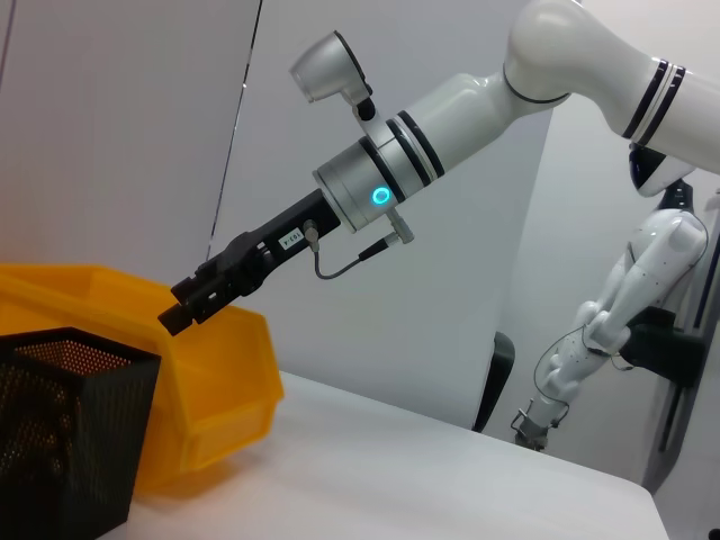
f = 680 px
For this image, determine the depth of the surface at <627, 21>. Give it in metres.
The depth is 2.295 m.
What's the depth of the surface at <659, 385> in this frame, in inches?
Looks like 80.3 in.
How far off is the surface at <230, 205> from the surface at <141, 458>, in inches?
Looks like 19.7 in.
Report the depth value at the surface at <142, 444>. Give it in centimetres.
It's 43.1 cm away.
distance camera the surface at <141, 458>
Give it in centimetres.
Roughly 46.8 cm from the viewpoint.
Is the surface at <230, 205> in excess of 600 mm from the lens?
yes
